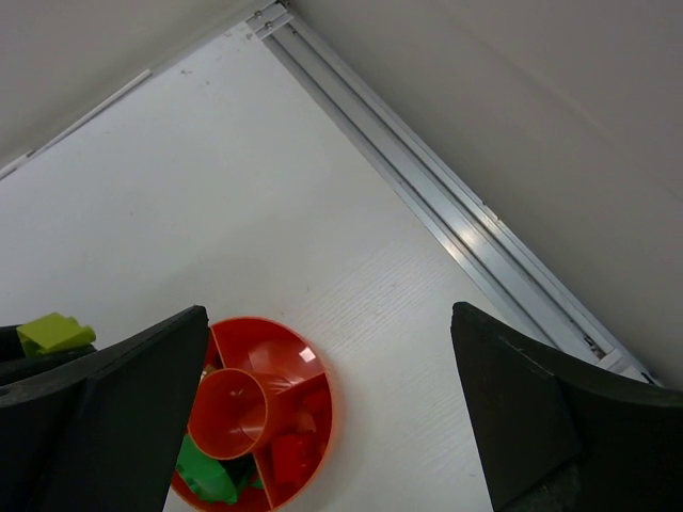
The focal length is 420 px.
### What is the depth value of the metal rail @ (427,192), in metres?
approximately 0.479m

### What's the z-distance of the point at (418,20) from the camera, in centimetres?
approximately 39.5cm

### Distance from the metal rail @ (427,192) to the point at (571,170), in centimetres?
approximately 16.6cm

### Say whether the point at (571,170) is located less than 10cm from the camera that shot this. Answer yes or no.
no

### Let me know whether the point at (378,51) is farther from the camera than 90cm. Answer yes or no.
no

